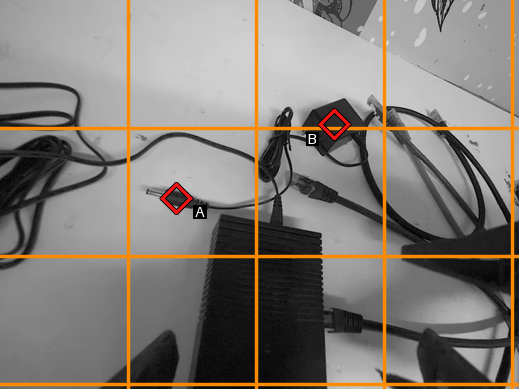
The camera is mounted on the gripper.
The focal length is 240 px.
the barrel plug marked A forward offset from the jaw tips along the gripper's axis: 75mm
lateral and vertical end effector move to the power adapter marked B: 37mm to the right; 47mm up
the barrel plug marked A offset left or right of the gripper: 73mm to the left
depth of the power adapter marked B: 218mm
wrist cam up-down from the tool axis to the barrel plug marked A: 22mm up
